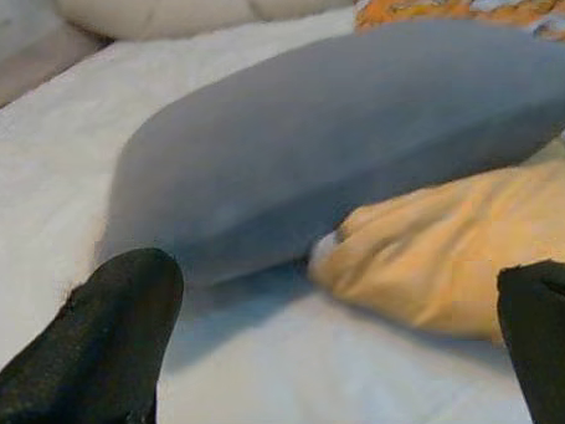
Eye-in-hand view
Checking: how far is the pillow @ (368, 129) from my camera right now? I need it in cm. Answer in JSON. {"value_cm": 37.5}
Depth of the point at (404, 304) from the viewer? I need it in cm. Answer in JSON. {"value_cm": 34.3}
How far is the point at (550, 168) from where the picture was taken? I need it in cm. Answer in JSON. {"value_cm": 37.4}
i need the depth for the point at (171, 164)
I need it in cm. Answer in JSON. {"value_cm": 37.1}
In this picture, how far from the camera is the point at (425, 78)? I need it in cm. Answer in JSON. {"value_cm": 38.8}
